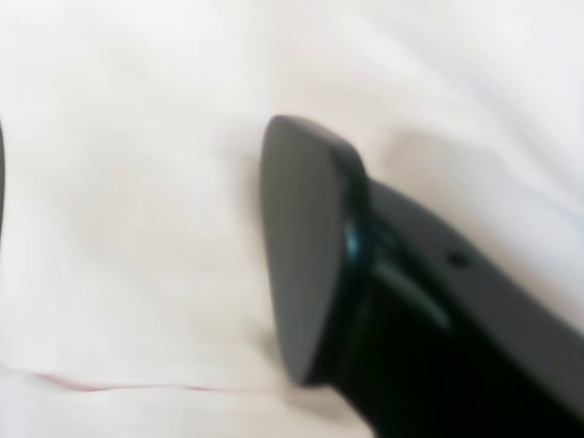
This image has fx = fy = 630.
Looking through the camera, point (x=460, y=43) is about 0.15 m away.
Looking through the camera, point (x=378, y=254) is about 0.09 m away.
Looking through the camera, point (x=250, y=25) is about 0.17 m away.
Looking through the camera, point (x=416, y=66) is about 0.16 m away.
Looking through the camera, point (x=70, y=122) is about 0.22 m away.
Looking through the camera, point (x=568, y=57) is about 0.14 m away.
